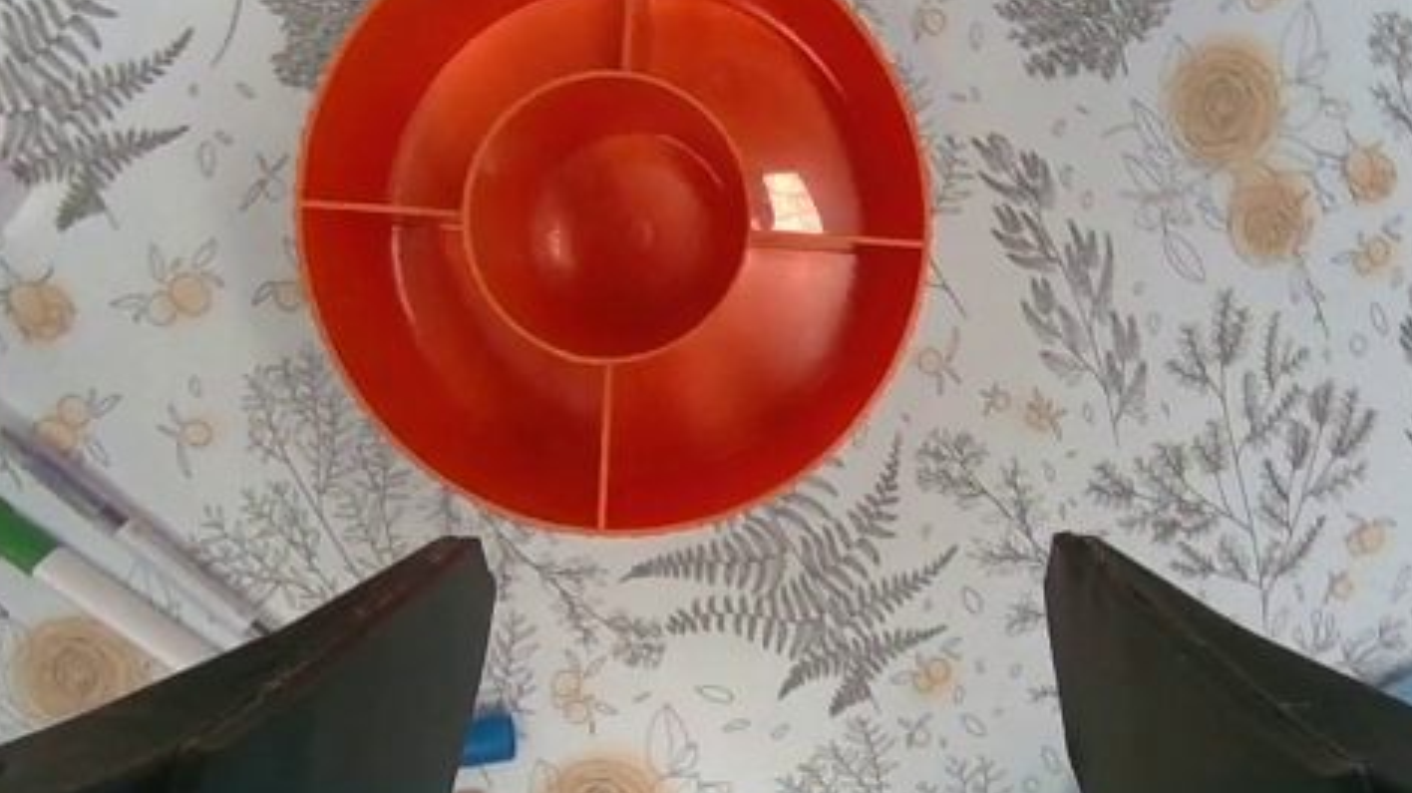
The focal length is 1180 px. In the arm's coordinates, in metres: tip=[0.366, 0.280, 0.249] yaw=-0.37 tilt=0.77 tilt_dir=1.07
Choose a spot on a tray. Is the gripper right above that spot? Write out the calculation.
Tray: pixel (689, 405)
Where the gripper would land: (692, 401)
Error right in the image ≈ -0.002 m
Error up in the image ≈ -0.002 m
Image right, in the arm's axes = (cos(yaw), sin(yaw)) = (cos(-0.37), sin(-0.37)) = (0.932, -0.362)
Image up, in the arm's axes = (-sin(yaw), cos(yaw)) = (0.362, 0.932)
Move = error right × image right + error up × image up = -0.002 × (0.932, -0.362) + (-0.002) × (0.362, 0.932) = (-0.003, -0.001) m
New position = tip + move = (0.366, 0.280) + (-0.003, -0.001) = (0.363, 0.279) m
Length of the move = √((-0.003)² + (-0.001)²) = 0.003 m
Lined up (within 0.02 m)? 0.003 < 0.02, so yes
